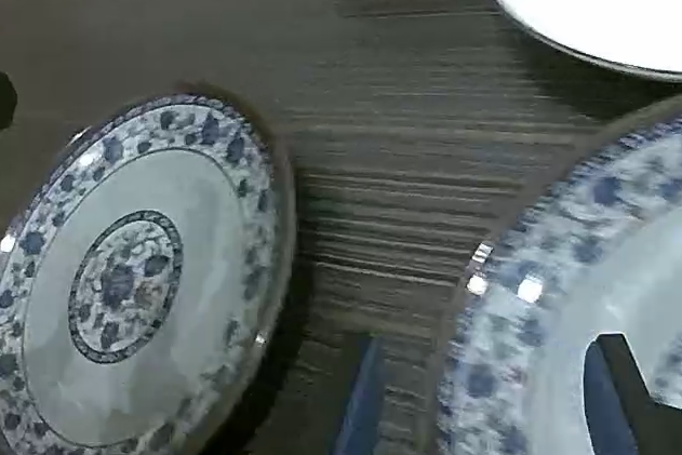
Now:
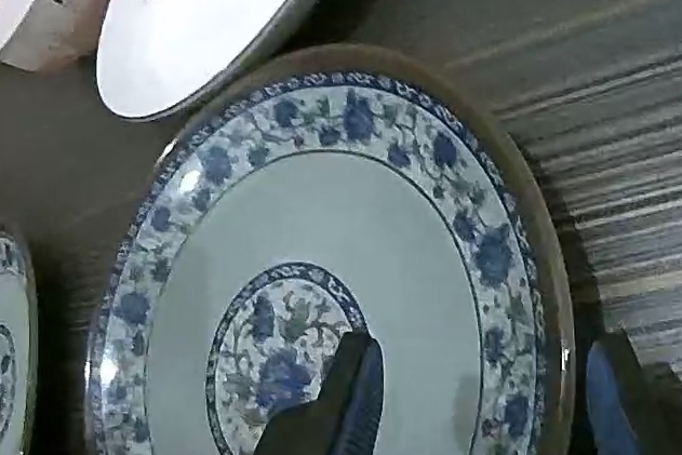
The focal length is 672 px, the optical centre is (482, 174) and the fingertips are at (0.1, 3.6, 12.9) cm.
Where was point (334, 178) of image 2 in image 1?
out of view
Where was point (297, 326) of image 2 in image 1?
out of view
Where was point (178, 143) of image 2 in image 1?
[661, 114]
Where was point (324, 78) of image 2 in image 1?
out of view
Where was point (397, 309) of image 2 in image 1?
out of view
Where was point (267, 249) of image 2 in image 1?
out of view
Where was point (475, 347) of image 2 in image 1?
out of view
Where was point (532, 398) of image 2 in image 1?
out of view
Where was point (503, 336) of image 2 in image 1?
out of view
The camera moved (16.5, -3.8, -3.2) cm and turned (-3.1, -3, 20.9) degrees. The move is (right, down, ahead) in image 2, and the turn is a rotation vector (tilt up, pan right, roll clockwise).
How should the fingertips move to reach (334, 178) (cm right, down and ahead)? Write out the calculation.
Same point in image 1: out of view, so can't triangulate
Depth by eye ≈ 20.1 cm
Right of the camera = (x - centre x) × depth / focal length = (334 - 482) × 20.1 / 672 = -4.4 cm
Down from the camera = (y - centre y) × depth / focal length = (178 - 174) × 20.1 / 672 = 0.1 cm
From the fingertips = (right, down, depth) - fingertips = (-4.4, 0.1, 20.1) - (0.1, 3.6, 12.9) = (-4.5, -3.5, 7.2) cm
Would closing now pinch that exact spot? no
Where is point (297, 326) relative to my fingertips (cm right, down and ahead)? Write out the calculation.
Same point in image 1: out of view, so can't triangulate
Depth by eye ≈ 19.2 cm
Right of the camera ≈ -5.5 cm
Down from the camera ≈ 4.6 cm
From the fingertips = (right, down, depth) - fingertips = (-5.5, 4.6, 19.2) - (0.1, 3.6, 12.9) = (-5.6, 1.0, 6.3) cm
Would closing now pinch that exact spot? no
